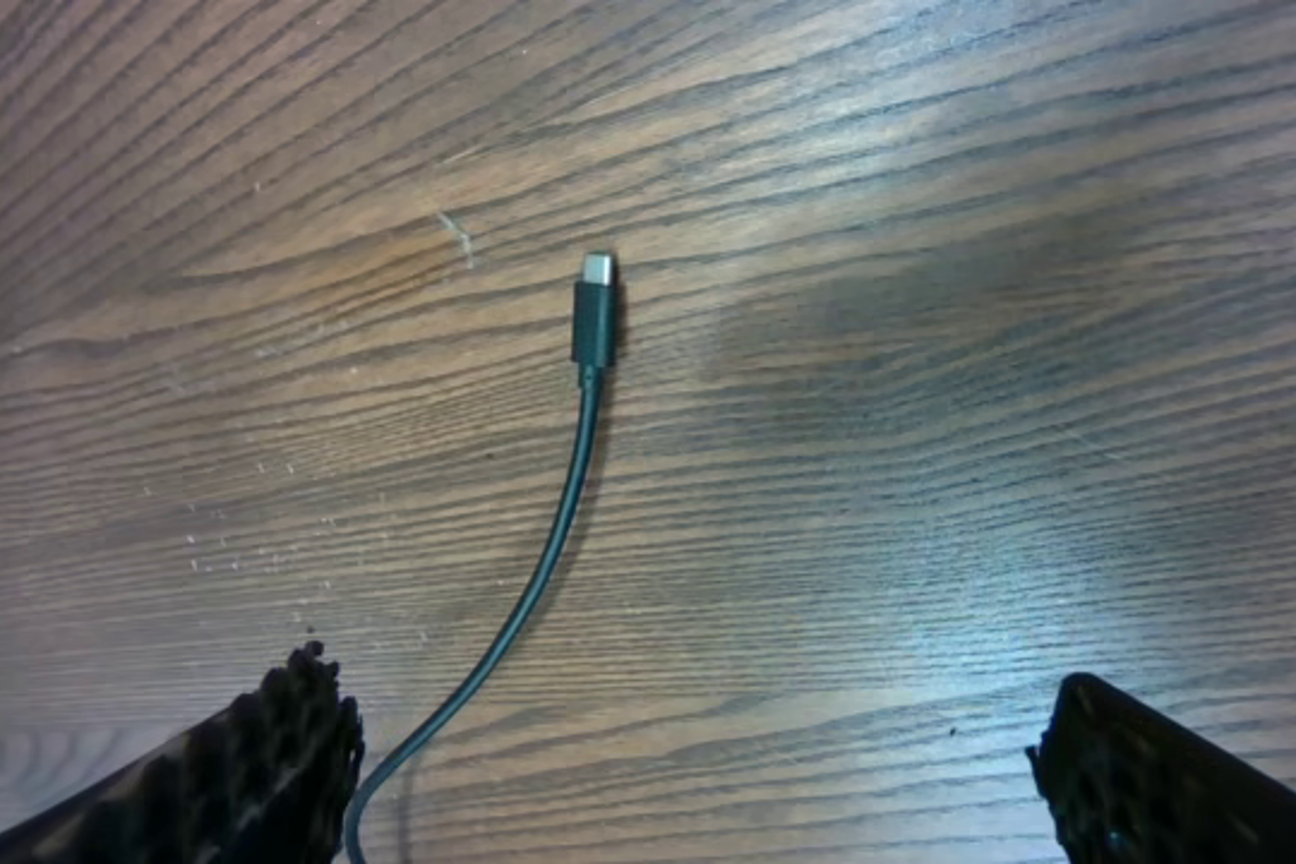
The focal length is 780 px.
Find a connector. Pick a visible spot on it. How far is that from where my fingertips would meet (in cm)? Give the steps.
Where the fingertips would meet: pixel (712, 714), depth ~ 9.5 cm
Connector: pixel (594, 320), depth ~ 18.8 cm
Forward = object depth - fingertip depth = 18.8 - 9.5 = 9.3 cm
Right of the fingertips ~ -2.9 cm
Down from the fingertips ~ -6.1 cm
Straight-line distance = sqrt(forward**2 + right**2 + down**2) = sqrt(9.3**2 + (-2.9)**2 + (-6.1)**2) = 11.5 cm
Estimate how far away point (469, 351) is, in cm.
21.2
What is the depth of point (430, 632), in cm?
25.6
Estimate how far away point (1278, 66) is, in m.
0.137
